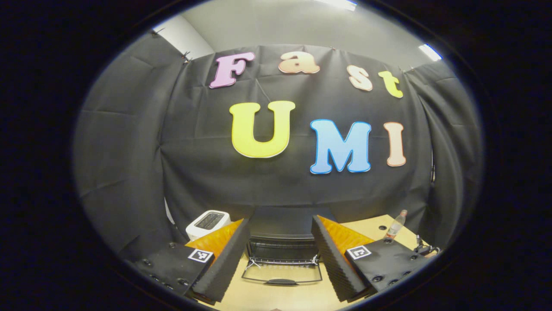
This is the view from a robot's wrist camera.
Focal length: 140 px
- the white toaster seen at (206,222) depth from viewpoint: 49 centimetres
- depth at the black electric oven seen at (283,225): 46 centimetres
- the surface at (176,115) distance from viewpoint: 69 centimetres
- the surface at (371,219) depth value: 65 centimetres
